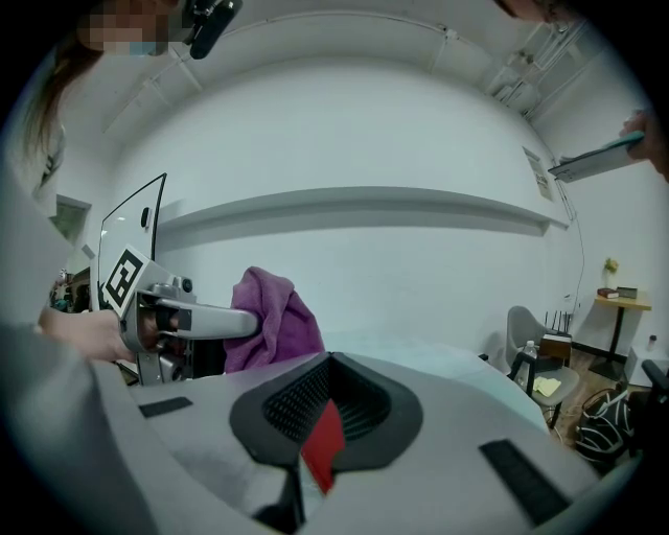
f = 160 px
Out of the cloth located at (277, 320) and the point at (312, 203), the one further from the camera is the point at (312, 203).
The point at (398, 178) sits six hundred seventy-seven millimetres from the camera.
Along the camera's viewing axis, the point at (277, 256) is eight hundred thirty-five millimetres out.
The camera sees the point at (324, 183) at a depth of six hundred seventy-eight millimetres.
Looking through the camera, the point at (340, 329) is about eight hundred twenty-nine millimetres away.
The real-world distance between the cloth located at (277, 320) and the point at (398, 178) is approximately eight hundred eighteen millimetres.
